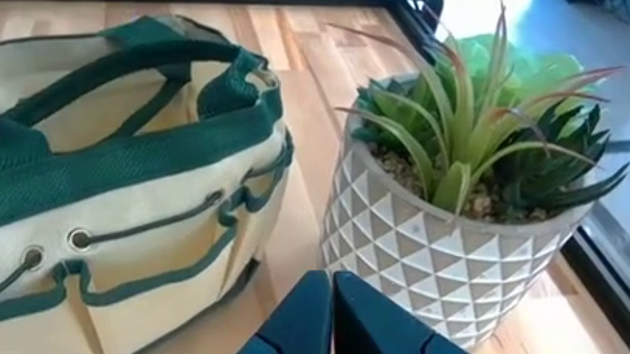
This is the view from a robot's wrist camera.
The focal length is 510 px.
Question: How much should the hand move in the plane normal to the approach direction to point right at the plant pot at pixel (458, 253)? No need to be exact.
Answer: The alignment correction needed for the plant pot at pixel (458, 253) in the gripper's frame is 7 cm to the right and 4 cm down.

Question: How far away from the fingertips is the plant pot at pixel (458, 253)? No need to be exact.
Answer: About 14 cm from the plant pot at pixel (458, 253).

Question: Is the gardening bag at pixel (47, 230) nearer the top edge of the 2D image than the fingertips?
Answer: Yes.

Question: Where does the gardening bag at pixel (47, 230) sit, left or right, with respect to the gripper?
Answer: That's left.

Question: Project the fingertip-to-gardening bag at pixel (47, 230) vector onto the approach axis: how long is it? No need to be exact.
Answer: The gardening bag at pixel (47, 230): 8 cm.

